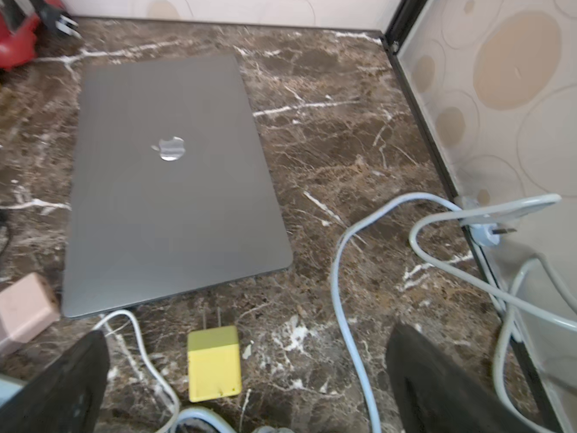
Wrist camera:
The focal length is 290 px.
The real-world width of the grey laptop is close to 8.3 inches.
